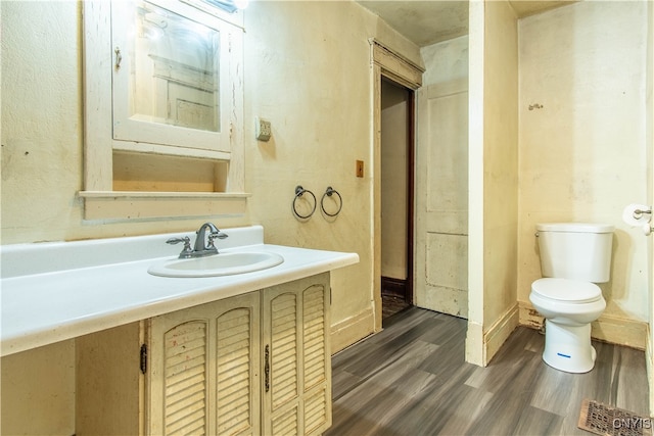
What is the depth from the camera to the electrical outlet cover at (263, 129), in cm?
169.4
